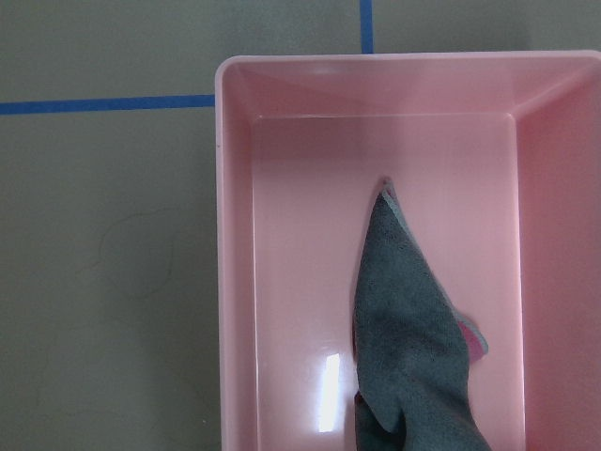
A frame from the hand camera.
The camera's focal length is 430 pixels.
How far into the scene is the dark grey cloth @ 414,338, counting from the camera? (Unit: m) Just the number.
0.324
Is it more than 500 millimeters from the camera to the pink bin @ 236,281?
No.
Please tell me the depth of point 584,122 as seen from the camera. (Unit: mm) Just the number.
286
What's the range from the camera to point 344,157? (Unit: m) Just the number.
0.364
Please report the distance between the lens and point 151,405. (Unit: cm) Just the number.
36.2
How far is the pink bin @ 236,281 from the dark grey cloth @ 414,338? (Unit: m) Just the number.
0.140
